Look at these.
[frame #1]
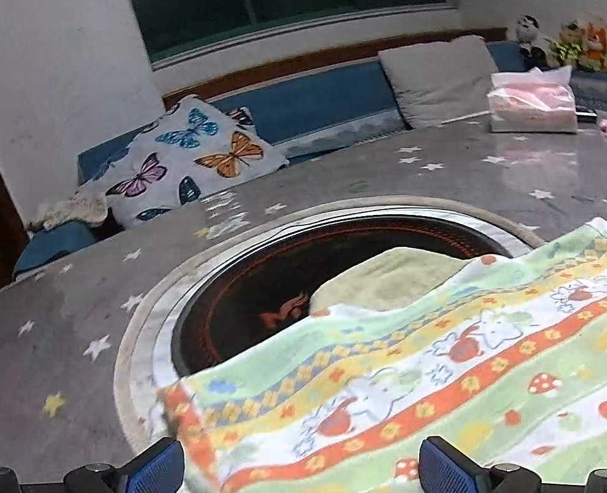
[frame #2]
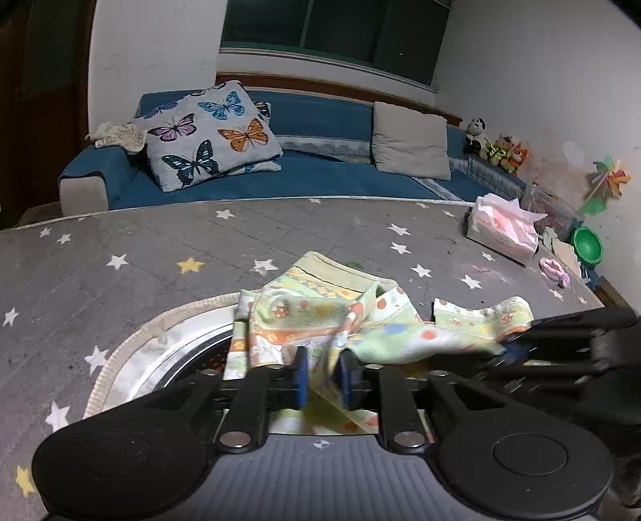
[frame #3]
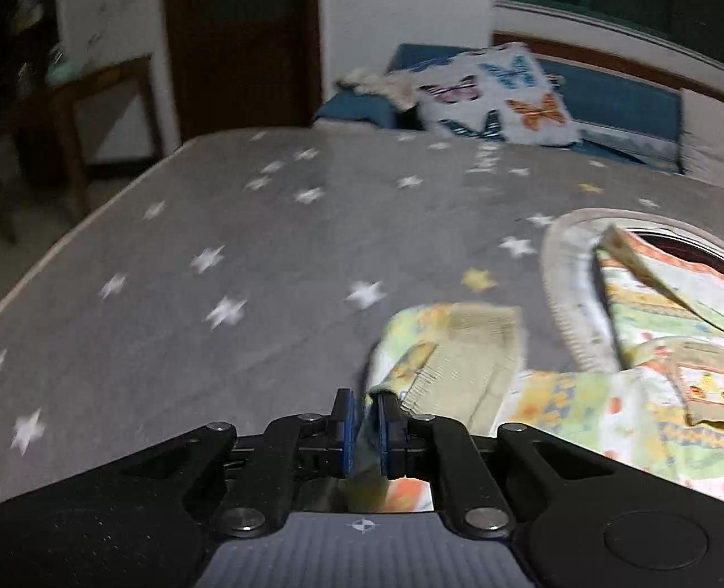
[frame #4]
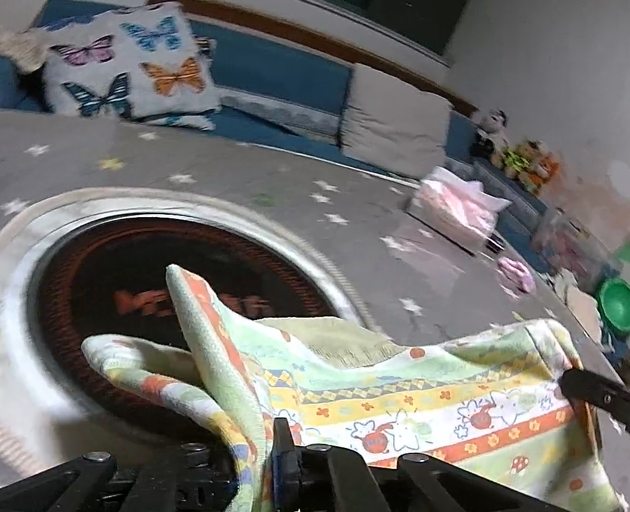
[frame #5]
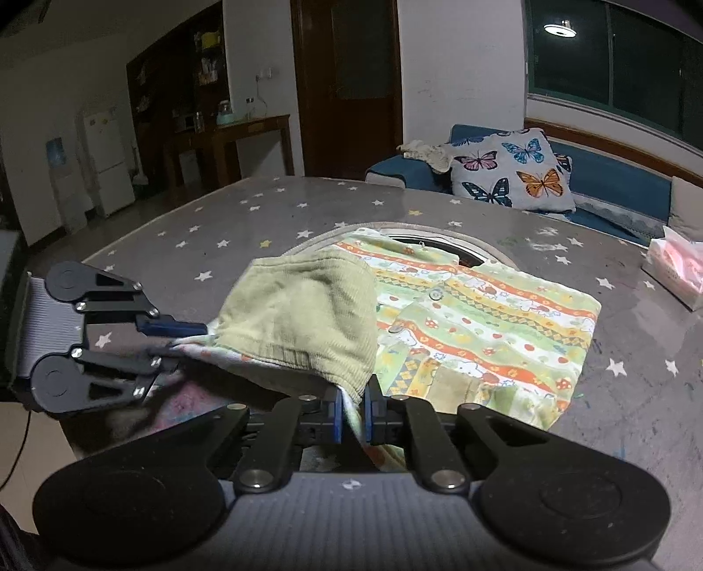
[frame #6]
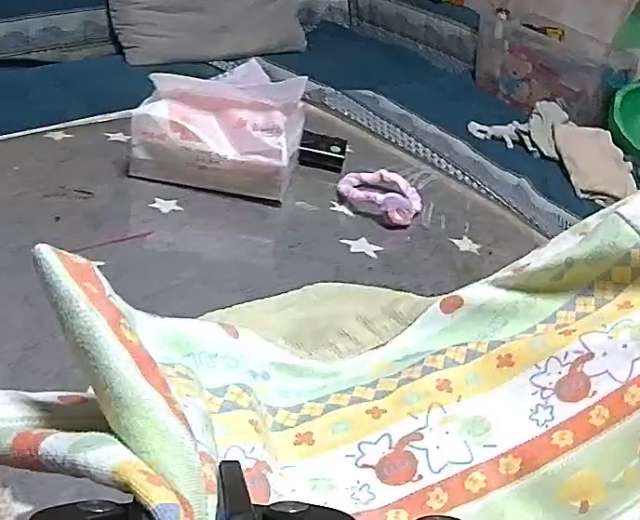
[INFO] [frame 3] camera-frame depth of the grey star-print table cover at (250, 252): 30.8 cm
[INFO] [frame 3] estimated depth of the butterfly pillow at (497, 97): 134.9 cm
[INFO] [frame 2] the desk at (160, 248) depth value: 28.3 cm
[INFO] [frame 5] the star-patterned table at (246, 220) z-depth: 55.0 cm
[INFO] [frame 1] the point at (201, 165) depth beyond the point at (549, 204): 119.2 cm
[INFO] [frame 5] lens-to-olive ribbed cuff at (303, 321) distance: 16.9 cm
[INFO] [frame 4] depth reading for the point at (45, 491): 6.7 cm
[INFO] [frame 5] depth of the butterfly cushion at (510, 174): 132.1 cm
